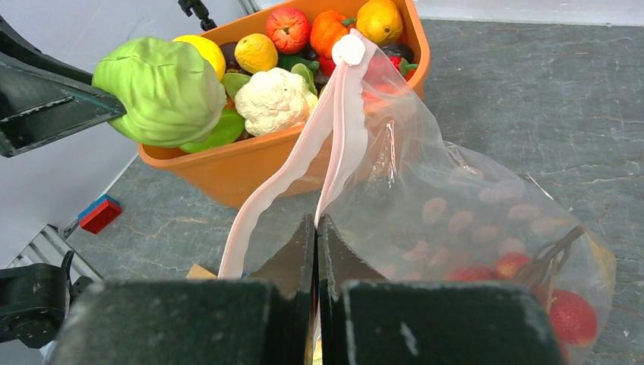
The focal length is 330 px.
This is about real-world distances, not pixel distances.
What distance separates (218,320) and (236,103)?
1.528 feet

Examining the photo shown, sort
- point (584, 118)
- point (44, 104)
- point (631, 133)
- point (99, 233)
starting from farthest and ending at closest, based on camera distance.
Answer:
point (99, 233) > point (584, 118) > point (631, 133) > point (44, 104)

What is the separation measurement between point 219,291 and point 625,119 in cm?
55.0

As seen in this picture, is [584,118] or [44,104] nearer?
[44,104]

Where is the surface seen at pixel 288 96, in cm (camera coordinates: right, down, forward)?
(-4.4, -11.9, 44.7)

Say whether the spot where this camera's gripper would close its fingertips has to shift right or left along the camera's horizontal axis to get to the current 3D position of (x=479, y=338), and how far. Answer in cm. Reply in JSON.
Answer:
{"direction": "right", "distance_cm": 1.6}

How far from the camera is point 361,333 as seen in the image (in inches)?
1.22

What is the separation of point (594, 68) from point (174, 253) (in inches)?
27.08

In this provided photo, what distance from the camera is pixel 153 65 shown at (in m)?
0.241

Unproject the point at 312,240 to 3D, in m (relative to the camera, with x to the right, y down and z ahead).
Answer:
(-0.003, 0.019, 0.110)

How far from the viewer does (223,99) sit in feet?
0.925

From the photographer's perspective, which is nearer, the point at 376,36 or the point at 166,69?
the point at 166,69

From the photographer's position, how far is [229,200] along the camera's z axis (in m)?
0.493

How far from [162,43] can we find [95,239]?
0.517 m

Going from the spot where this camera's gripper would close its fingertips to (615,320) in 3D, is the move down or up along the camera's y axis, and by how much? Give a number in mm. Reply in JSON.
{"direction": "down", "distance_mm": 114}

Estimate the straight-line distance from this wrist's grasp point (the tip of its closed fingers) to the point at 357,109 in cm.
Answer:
5.5

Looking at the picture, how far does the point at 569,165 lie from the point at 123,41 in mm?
832

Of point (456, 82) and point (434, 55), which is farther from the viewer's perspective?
point (434, 55)

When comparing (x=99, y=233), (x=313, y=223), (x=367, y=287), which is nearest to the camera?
(x=367, y=287)

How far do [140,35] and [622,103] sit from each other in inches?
34.21

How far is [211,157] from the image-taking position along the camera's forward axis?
14.78 inches

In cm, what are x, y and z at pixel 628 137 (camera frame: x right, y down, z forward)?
(37.5, -5.6, 39.6)

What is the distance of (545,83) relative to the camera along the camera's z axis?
47.3 cm

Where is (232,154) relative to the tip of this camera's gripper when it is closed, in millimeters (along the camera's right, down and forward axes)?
(-99, -50, 229)

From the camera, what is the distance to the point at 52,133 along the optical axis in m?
0.244

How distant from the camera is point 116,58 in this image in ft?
0.785

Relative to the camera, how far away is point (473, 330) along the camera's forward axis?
1.21 inches
